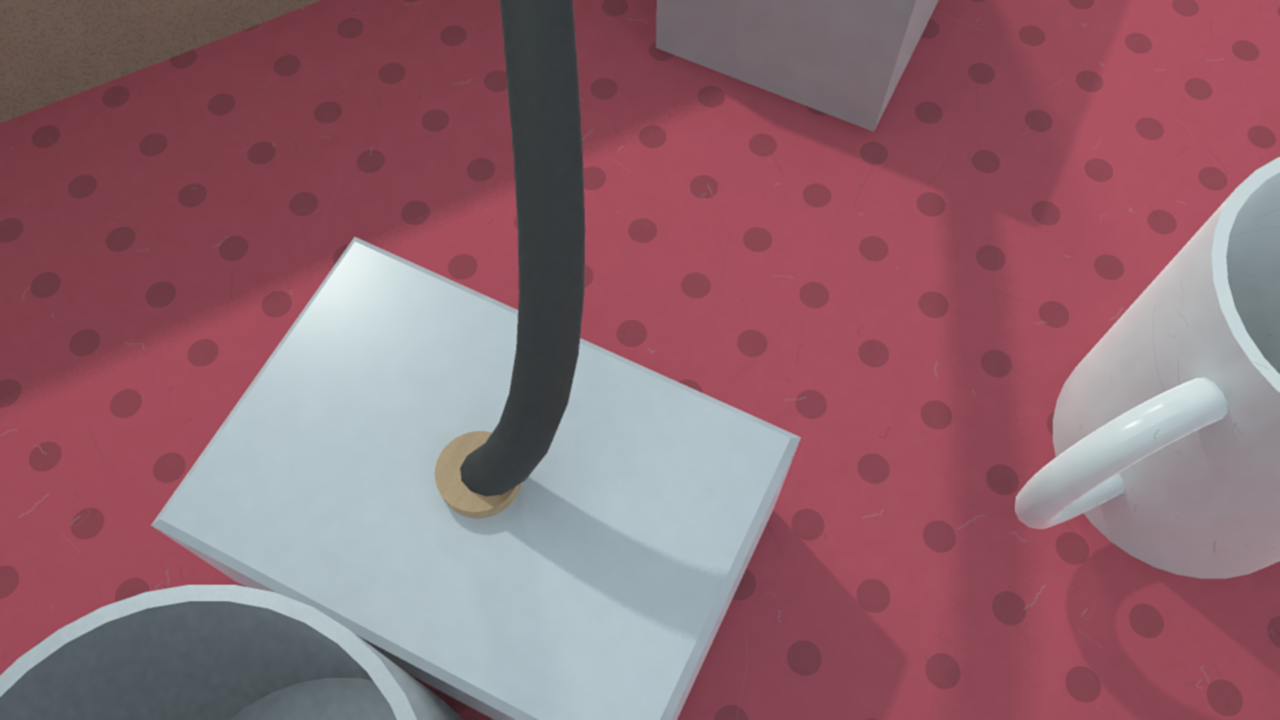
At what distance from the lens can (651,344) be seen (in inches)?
12.71

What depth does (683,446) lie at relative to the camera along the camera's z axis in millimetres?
246

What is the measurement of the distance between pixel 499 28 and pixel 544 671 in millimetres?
238

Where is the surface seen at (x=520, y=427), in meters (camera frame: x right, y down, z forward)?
(-0.024, 0.013, 0.212)

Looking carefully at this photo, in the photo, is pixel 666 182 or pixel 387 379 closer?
pixel 387 379

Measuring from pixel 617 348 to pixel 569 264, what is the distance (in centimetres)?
13.4

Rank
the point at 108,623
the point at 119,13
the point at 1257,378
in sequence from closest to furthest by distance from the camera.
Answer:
the point at 108,623 → the point at 1257,378 → the point at 119,13

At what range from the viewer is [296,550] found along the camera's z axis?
0.236m

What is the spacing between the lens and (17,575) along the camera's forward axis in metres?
0.294

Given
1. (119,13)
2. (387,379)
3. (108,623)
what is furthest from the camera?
(119,13)

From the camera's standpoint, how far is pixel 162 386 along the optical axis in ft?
1.041

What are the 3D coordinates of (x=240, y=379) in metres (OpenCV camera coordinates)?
(-0.120, 0.006, 0.318)

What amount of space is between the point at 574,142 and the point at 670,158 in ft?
0.574

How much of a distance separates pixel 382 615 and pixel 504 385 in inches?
2.32

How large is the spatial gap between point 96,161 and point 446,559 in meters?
0.211

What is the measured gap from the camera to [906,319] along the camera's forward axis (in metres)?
0.326

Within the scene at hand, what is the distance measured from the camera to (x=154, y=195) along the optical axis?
0.346m

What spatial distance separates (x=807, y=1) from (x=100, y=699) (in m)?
0.259

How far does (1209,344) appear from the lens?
0.740 ft

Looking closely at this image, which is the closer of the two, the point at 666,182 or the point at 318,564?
the point at 318,564

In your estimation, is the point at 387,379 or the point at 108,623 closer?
the point at 108,623

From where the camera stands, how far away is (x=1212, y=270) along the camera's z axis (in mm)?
224

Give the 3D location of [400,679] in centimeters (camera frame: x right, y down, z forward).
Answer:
(-4.4, 5.9, 19.6)
